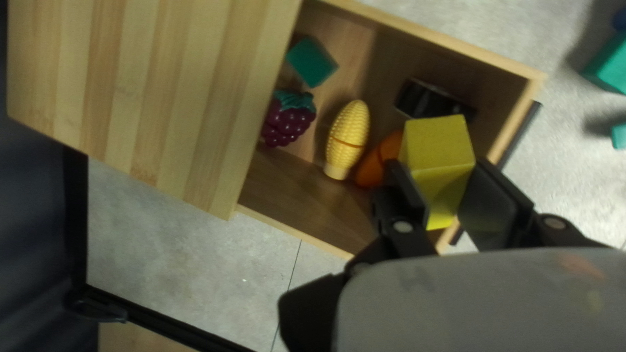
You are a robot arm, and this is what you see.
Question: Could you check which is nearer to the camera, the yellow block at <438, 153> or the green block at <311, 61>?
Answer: the yellow block

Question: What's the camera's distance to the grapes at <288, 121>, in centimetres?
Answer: about 32.6 centimetres

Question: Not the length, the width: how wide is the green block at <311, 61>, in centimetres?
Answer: about 4.0 centimetres

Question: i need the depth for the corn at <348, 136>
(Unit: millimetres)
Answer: about 320 millimetres

